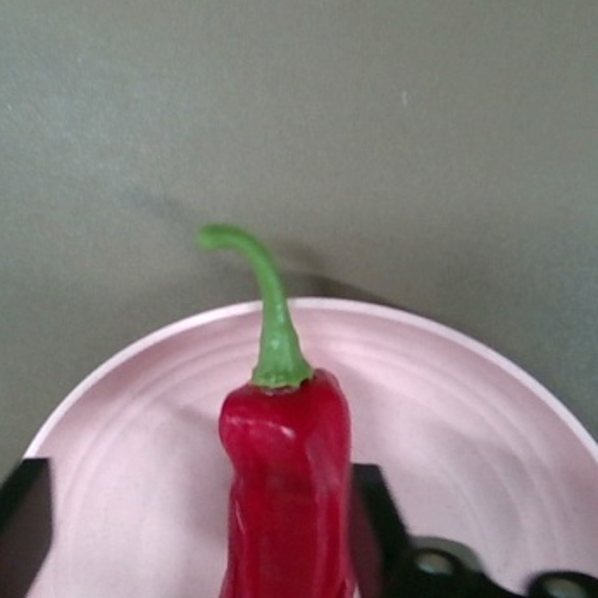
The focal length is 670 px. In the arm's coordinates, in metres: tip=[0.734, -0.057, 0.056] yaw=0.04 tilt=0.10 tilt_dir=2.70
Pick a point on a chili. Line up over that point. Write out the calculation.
Chili: pixel (283, 516)
Going straight down, the gripper lands at: (223, 451)
Error right in the picture ≈ 0.020 m
Error up in the picture ≈ -0.005 m
Picture right, in the arm's axes = (cos(yaw), sin(yaw)) = (cos(0.04), sin(0.04)) = (0.999, 0.040)
Picture up, in the arm's axes = (-sin(yaw), cos(yaw)) = (-0.040, 0.999)
Move = error right · picture right + error up · picture up = 0.020 · (0.999, 0.040) + (-0.005) · (-0.040, 0.999) = (0.020, -0.004) m
Target = tip + move = (0.734, -0.057) + (0.020, -0.004) = (0.754, -0.061) m
Distance to move = √(0.020² + (-0.004)²) = 0.02040 m
Already lined up (within 0.02 m)? 0.02040 ≥ 0.02, so no
